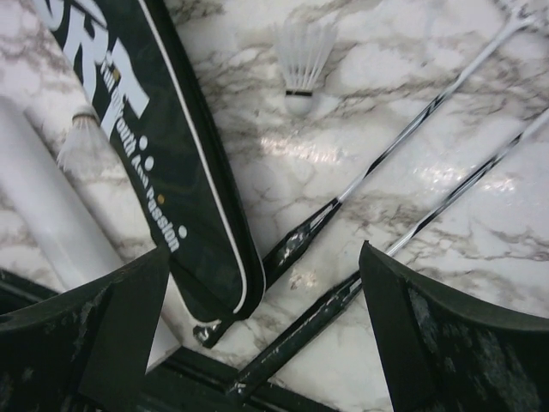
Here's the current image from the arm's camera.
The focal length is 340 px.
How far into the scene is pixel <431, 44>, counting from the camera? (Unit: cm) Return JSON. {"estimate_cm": 29.7}
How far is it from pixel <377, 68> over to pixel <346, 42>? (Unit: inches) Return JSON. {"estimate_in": 1.6}
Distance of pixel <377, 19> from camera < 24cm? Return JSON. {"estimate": false}
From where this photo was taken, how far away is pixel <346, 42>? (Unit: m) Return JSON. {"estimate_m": 0.321}
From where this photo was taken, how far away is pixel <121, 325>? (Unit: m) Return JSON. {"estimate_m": 0.103}
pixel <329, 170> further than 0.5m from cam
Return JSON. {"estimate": false}
